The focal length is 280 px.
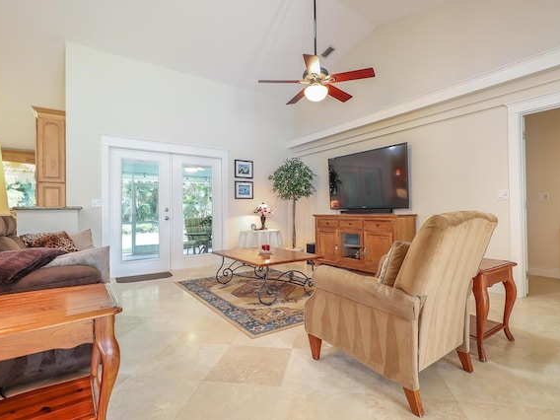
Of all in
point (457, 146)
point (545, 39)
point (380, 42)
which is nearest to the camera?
point (545, 39)

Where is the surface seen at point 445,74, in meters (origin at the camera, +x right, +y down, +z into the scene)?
(2.14, -1.76, 3.61)

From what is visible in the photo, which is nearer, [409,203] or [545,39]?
[545,39]

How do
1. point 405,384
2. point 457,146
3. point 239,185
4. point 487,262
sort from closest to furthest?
point 405,384, point 487,262, point 457,146, point 239,185

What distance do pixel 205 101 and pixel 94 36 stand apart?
175 centimetres

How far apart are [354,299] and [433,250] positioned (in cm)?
50

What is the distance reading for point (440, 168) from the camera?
3.74 metres

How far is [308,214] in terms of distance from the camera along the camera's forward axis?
5926 millimetres

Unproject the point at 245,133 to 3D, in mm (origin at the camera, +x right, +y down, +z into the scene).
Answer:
(-671, -1514, 5610)

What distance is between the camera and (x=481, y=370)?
1.72 m

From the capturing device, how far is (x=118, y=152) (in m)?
4.44

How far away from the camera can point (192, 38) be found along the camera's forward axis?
4233 mm

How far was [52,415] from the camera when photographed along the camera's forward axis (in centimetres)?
108

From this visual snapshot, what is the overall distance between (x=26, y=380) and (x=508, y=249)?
4315mm

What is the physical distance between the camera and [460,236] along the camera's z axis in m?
1.37

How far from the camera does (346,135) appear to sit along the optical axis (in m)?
4.99

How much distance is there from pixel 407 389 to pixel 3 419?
1.66 metres

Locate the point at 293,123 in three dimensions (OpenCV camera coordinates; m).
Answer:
(0.30, -1.91, 6.26)

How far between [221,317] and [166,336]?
516 mm

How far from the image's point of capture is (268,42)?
4.48 m

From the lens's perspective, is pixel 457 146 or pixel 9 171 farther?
pixel 9 171

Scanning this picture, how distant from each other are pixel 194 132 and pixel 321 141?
7.79 ft

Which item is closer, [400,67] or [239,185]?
[400,67]
